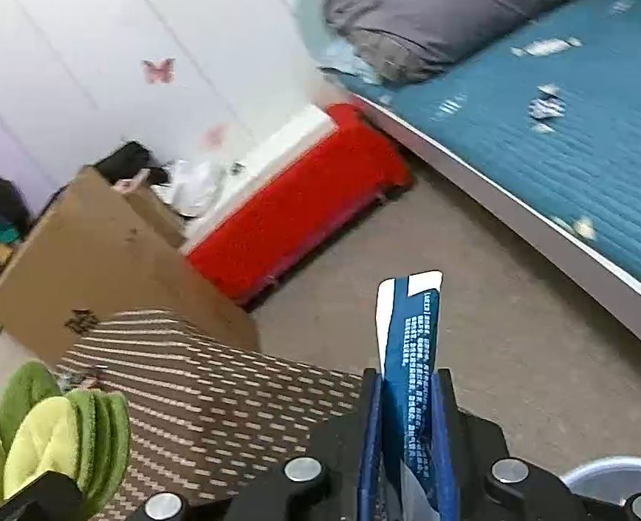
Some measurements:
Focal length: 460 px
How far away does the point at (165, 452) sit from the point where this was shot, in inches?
10.9 in

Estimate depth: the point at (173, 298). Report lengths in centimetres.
127.9 cm

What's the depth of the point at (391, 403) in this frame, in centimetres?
11.6 cm

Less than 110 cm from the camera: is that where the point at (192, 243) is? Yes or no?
no

